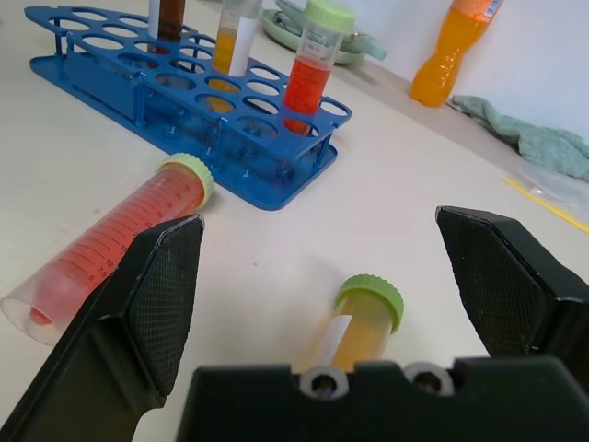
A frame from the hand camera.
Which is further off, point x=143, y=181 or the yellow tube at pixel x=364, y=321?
Between point x=143, y=181 and the yellow tube at pixel x=364, y=321, the more distant from the lens is point x=143, y=181.

